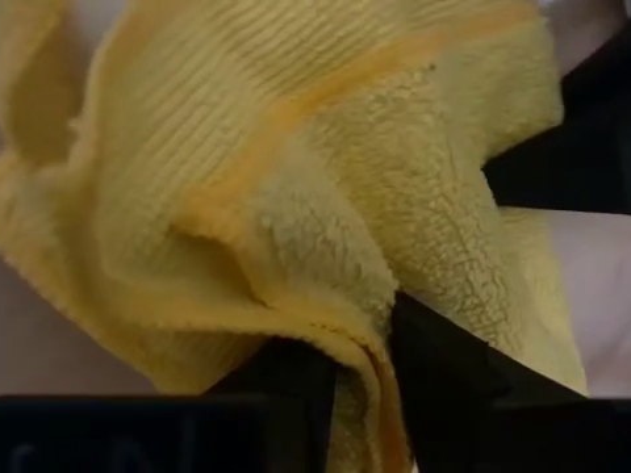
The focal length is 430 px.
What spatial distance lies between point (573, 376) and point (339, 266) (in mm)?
97

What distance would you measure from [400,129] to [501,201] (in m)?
0.038

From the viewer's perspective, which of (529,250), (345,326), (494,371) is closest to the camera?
(494,371)

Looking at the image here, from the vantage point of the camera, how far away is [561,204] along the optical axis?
0.356ft

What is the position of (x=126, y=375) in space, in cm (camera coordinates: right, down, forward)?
(-4.3, 3.2, 9.7)

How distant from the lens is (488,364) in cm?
6.6

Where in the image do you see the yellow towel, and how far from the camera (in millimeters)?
(354, 344), 86 millimeters

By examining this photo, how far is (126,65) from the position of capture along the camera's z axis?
0.274ft

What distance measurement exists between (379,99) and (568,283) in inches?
3.40

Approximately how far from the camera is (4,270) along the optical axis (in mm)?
86

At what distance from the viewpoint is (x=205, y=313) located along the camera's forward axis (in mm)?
86

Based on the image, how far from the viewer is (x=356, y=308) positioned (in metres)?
0.091

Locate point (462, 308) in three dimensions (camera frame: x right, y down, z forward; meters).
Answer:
(0.036, 0.018, 0.104)

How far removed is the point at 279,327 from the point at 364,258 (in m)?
0.023

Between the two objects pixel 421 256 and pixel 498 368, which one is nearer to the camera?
pixel 498 368

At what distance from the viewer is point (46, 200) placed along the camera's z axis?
8.4 cm

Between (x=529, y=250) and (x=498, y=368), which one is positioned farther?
(x=529, y=250)

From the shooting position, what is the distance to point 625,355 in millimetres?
156
